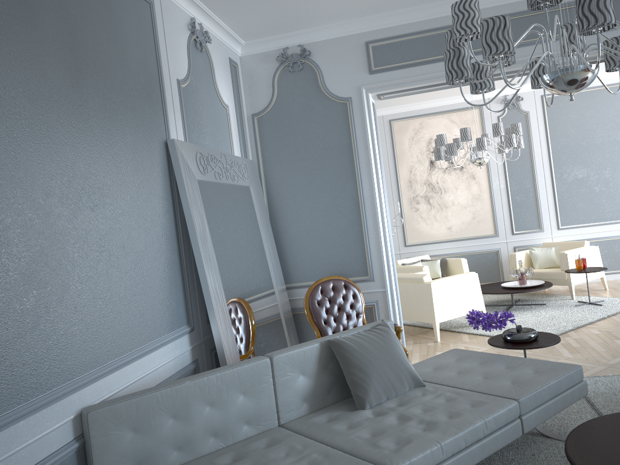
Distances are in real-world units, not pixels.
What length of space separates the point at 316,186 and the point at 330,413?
214cm

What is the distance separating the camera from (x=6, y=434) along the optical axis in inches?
64.6

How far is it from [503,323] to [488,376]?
0.57m

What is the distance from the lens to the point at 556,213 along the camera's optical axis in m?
7.26

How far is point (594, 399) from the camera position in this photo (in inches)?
125

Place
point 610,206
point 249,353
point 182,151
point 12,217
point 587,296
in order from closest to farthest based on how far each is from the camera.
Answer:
point 12,217
point 182,151
point 249,353
point 587,296
point 610,206

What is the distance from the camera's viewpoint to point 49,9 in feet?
6.84

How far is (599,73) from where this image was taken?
278 inches

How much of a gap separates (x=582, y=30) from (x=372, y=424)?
1.71m

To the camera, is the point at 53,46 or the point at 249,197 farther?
the point at 249,197

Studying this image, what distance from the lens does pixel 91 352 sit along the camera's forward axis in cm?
208

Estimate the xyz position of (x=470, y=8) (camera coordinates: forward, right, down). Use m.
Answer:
(2.14, 0.64, -0.85)

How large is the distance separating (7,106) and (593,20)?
2.00 m

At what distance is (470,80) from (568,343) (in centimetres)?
296

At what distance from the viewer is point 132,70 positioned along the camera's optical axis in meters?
2.65

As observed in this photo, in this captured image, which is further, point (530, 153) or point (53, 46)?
point (530, 153)

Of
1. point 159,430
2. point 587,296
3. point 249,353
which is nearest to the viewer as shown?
point 159,430

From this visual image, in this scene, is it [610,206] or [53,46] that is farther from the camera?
[610,206]

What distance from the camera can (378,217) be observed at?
415 cm

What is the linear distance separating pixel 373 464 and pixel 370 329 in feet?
3.06

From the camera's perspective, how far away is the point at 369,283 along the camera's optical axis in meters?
4.19

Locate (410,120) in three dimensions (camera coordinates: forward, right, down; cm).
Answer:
(765, 144, -146)

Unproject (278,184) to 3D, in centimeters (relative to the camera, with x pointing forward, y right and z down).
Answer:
(432, -25, -31)
